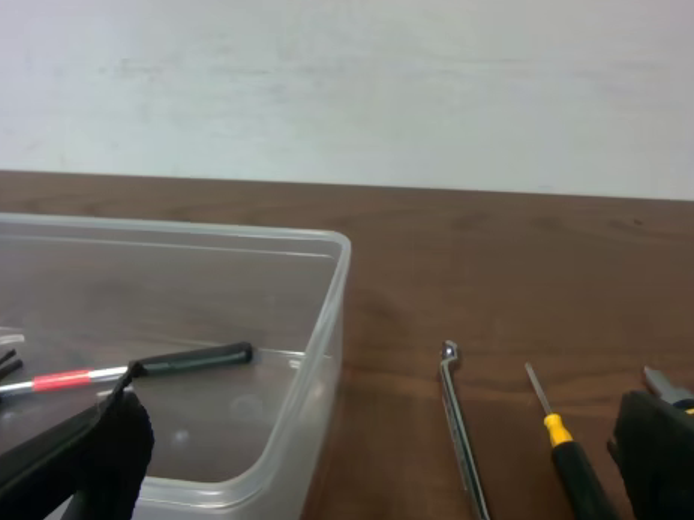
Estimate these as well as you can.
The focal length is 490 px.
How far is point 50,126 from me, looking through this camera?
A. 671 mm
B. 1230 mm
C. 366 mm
A
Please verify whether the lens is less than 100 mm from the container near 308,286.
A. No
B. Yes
A
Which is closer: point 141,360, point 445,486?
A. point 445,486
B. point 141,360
A
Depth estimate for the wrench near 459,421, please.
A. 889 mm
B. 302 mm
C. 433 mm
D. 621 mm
B
